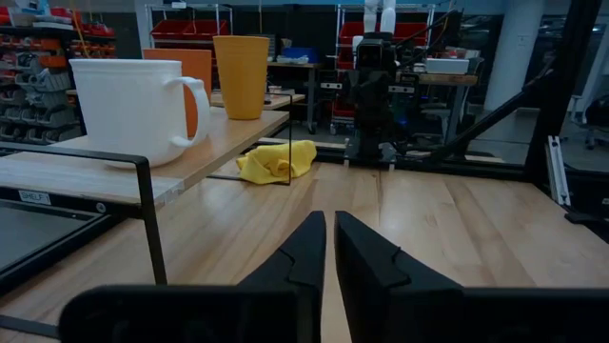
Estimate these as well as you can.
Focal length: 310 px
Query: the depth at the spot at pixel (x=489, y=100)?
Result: It's about 417.6 cm away.
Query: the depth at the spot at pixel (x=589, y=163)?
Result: It's about 288.8 cm away.
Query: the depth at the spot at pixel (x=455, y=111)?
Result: It's about 222.6 cm away.
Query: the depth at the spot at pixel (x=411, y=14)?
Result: It's about 357.8 cm away.
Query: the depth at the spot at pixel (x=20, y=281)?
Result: It's about 34.7 cm away.
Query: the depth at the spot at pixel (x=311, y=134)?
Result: It's about 358.8 cm away.
